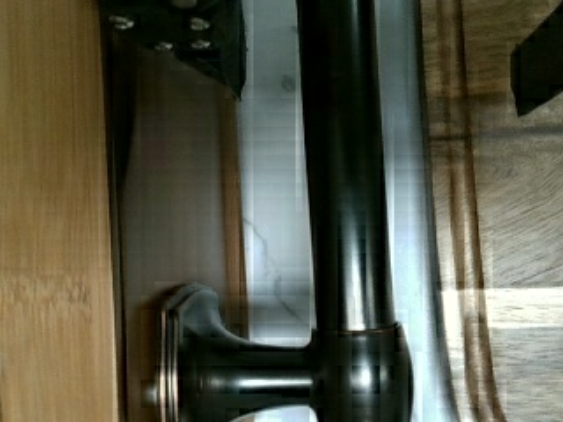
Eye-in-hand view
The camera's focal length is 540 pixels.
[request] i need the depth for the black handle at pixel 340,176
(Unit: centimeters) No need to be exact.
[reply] about 15 cm
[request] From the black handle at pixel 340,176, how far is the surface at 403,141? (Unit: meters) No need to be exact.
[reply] about 0.08 m
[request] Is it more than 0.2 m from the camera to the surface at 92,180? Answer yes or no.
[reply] no
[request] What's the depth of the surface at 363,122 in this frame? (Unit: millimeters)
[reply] about 148 mm
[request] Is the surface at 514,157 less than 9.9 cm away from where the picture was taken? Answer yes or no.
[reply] no
